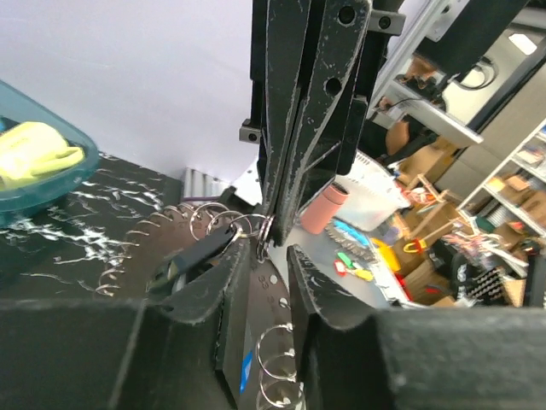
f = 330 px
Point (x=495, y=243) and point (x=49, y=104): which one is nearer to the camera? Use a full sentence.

Depth-wise, of point (x=495, y=243) and point (x=49, y=104), the nearer is point (x=49, y=104).

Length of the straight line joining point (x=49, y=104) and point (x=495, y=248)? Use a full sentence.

Point (x=495, y=248) lies at a distance from point (x=49, y=104) of about 140.6 in.

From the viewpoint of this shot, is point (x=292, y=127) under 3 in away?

no

